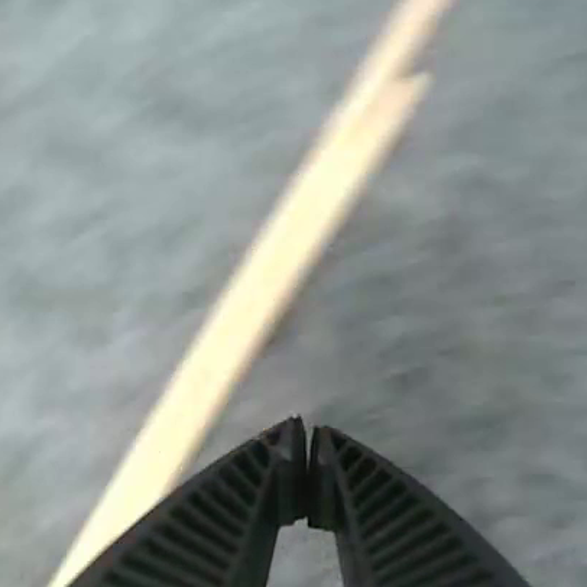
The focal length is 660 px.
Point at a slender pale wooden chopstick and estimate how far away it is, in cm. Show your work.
Location: (365, 125)
Edges: (225, 289), (275, 320)
Size in the image = √((275 - 225)² + (320 - 289)²) = 59 px
Physical size ≈ 1.3 cm
Depth = focal length × physical size / size in the image = 660 × 1.3 / 59 = 14.5 cm
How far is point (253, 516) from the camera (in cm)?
10.0
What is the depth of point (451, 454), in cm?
13.7
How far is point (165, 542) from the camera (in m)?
0.094
